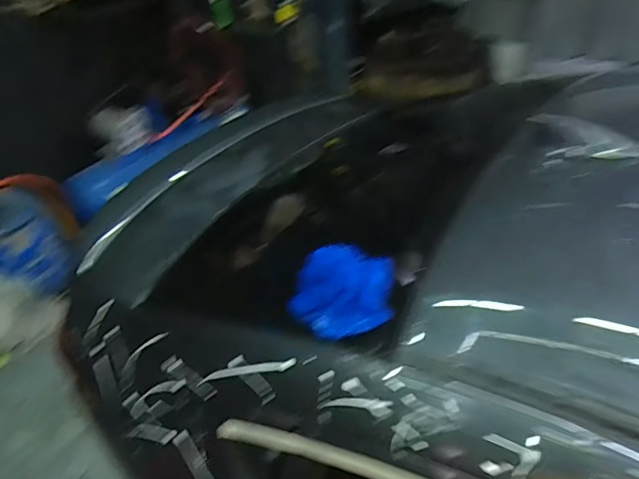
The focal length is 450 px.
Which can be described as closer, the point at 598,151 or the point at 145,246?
the point at 598,151

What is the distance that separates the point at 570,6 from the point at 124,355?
2.252 m

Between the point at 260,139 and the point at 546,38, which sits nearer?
the point at 260,139

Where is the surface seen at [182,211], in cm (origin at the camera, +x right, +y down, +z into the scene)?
(-37.5, -7.7, 123.6)

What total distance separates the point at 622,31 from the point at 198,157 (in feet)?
6.214

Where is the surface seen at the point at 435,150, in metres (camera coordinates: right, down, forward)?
(0.562, -0.432, 2.184)

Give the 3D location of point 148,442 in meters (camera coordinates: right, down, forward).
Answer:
(-0.332, 0.396, 0.879)

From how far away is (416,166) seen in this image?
2228mm

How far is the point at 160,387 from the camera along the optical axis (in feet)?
2.821

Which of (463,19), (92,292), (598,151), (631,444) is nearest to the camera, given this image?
(631,444)

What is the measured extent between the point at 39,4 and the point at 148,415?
2178mm

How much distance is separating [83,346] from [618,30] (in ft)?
7.757

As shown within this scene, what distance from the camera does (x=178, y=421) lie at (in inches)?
32.73

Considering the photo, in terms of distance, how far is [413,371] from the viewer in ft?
1.822

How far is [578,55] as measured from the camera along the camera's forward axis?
6.891 ft

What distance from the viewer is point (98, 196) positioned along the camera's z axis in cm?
229.7

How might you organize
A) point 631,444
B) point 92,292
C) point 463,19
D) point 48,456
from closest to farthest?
point 631,444
point 92,292
point 48,456
point 463,19

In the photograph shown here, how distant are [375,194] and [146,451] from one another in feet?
5.511

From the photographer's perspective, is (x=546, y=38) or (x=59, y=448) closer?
(x=59, y=448)

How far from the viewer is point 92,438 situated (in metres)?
1.873

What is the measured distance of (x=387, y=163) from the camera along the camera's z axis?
2.227 metres

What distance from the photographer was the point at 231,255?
67.01 inches

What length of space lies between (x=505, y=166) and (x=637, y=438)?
0.484 metres
